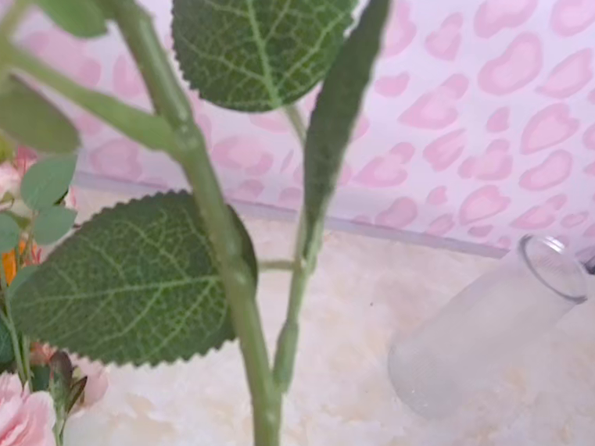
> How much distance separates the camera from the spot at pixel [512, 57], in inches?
about 22.9 in
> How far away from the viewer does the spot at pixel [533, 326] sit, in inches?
about 18.1 in
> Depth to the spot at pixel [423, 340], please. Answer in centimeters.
about 54.1 cm
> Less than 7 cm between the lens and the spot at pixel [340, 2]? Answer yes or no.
no
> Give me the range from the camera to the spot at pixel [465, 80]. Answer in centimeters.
about 59.3 cm
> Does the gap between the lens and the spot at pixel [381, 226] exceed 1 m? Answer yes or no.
no
